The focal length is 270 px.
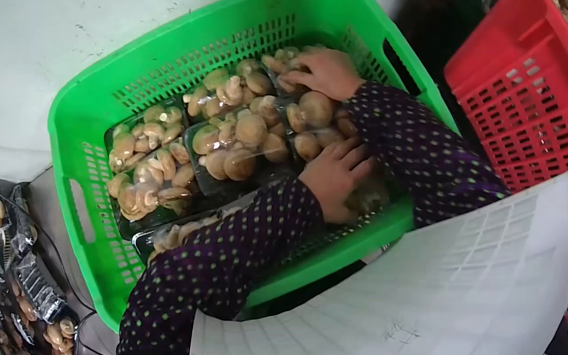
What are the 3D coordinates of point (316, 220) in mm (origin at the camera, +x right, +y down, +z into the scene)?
(41, 55, 342)

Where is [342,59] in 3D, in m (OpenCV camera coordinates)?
(0.096, -0.190, 0.405)

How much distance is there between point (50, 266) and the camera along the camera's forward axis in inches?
19.14

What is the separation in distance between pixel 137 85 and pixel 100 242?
0.973 feet

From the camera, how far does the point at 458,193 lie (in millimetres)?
243

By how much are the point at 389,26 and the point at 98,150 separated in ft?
1.894

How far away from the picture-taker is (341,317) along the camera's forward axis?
21.2 centimetres

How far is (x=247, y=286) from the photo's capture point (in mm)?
305

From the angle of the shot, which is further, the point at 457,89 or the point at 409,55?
the point at 457,89

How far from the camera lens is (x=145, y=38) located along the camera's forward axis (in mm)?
348

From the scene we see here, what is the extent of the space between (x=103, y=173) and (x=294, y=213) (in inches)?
15.18

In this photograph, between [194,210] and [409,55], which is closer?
[409,55]

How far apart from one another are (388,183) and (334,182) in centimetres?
13.1

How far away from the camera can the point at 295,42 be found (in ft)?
1.741

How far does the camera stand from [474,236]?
0.179 m

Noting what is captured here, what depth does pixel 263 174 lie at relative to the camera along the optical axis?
457 millimetres

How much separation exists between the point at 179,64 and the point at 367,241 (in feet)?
1.422

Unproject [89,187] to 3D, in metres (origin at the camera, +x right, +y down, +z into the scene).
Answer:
(-0.338, 0.023, 0.385)

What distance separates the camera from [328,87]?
402 millimetres

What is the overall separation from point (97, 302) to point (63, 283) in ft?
1.149
